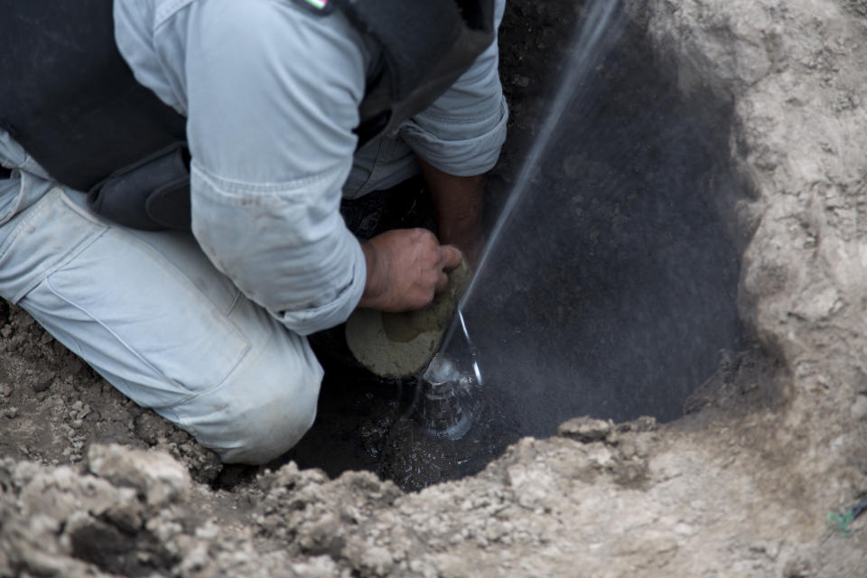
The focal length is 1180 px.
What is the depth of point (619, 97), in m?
1.40
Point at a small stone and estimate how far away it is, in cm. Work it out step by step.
Pixel: (585, 429)
Opposite edges: (557, 430), (613, 428)
Span in pixels = sqrt((613 - 557)**2 + (430 - 428)**2) = 56 px
Real span ~ 5.5 cm
Distance = focal length * real span / span in pixels = 1180 * 5.5 / 56 = 115.9 cm
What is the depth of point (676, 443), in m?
1.14
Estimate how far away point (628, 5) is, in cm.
134.2
